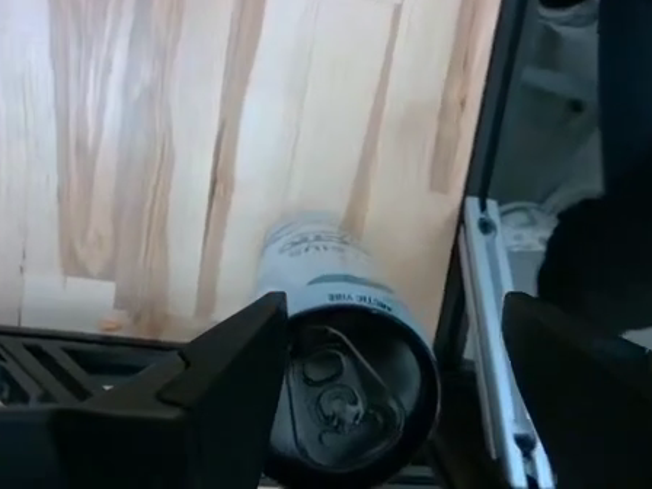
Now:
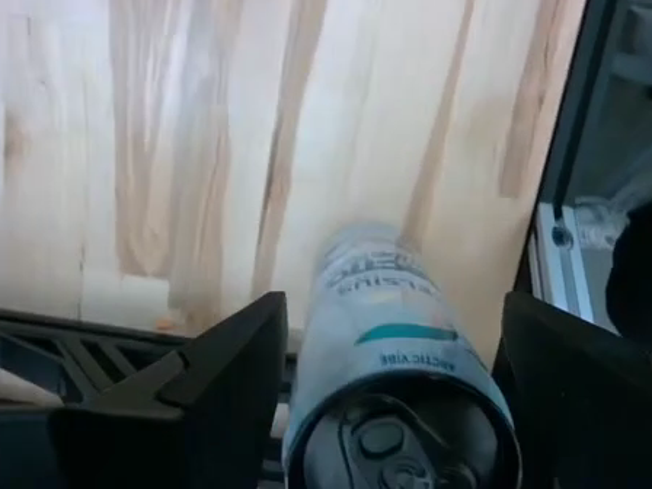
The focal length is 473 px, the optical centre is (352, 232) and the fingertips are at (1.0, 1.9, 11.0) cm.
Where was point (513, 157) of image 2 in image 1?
[440, 155]
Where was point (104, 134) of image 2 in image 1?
[44, 138]
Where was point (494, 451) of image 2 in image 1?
[418, 387]
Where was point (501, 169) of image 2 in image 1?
[430, 166]
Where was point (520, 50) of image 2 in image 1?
[442, 57]
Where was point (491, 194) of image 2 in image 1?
[422, 189]
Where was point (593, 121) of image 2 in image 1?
[509, 120]
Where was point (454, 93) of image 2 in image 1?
[385, 98]
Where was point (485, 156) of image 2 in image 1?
[415, 153]
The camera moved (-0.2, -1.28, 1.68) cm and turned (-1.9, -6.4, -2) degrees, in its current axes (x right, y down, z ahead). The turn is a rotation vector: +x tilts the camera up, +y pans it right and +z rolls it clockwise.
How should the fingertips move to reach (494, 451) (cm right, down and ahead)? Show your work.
Match in image 1: (418, 387)
Lens distortion: small
Without the rotation = (418, 387) rotated by (1.9, 6.4, 2) degrees = (467, 376)
Parallax in y = 376 - 451 = -75 px
Pixels from centre = 376 - 232 = 144 px
Depth = (focal length · move down - pixels from centre · move ahead) / parallax = (473 · (-1.28) - 144 · 1.68) / (-75) = (-605.44 - 241.92) / (-75) = -847.36 / (-75) = 11.3 cm
Right of the camera = (x - centre x) · depth / focal length = (494 - 352) · 11.3 / 473 = 3.4 cm
Down from the camera = (y - centre y) · depth / focal length = (451 - 232) · 11.3 / 473 = 5.2 cm
From the fingertips = (right, down, depth) - fingertips = (3.4, 5.2, 11.3) - (1.0, 1.9, 11.0) = (2.4, 3.3, 0.3) cm
Between the fingers? no
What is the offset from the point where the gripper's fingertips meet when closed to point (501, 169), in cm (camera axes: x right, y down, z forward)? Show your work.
Match in image 1: (430, 166)
Lens distortion: small
Without the rotation = (430, 166) rotated by (1.9, 6.4, 2) degrees = (489, 152)
Parallax in y = 152 - 169 = -17 px
Pixels from centre = 152 - 232 = -80 px
Depth = (focal length · move down - pixels from centre · move ahead) / parallax = (473 · (-1.28) - (-80) · 1.68) / (-17) = (-605.44 - (-134.4)) / (-17) = -471.04 / (-17) = 27.7 cm
Right of the camera = (x - centre x) · depth / focal length = (501 - 352) · 27.7 / 473 = 8.7 cm
Down from the camera = (y - centre y) · depth / focal length = (169 - 232) · 27.7 / 473 = -3.7 cm
From the fingertips = (right, down, depth) - fingertips = (8.7, -3.7, 27.7) - (1.0, 1.9, 11.0) = (7.7, -5.6, 16.7) cm
Between the fingers? no
